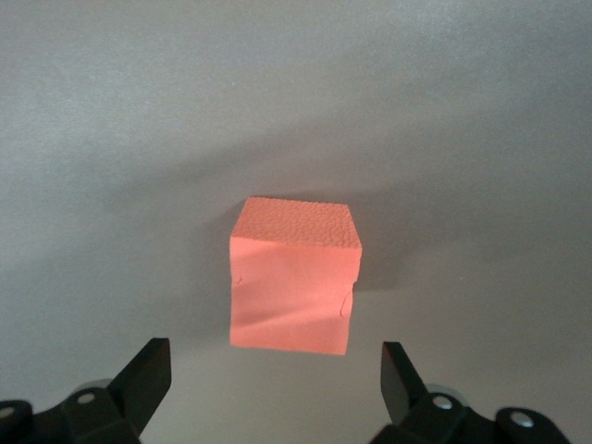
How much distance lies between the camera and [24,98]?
191 mm

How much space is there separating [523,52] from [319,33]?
10.3 centimetres

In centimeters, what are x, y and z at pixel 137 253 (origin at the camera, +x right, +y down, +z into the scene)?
(-10.2, 1.8, 22.5)

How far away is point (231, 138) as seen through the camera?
19.8 centimetres

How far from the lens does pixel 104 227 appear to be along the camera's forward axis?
219 mm

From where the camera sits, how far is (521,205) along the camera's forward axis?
0.210m

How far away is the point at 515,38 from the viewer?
177 mm

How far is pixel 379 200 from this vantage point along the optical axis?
0.210m

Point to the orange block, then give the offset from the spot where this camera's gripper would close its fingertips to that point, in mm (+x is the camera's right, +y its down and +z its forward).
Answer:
(294,277), offset (8, -39, -1)

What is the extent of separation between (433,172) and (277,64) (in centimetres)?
10.4

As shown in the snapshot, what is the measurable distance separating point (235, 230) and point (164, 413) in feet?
0.645

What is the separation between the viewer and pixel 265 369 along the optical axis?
259mm

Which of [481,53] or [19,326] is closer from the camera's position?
[481,53]

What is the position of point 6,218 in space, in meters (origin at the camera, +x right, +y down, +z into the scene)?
(-0.179, -0.004, 0.218)

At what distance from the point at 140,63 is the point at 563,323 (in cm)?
30.6

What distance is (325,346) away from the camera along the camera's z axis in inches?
6.96

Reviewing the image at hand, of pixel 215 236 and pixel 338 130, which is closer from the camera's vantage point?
pixel 338 130
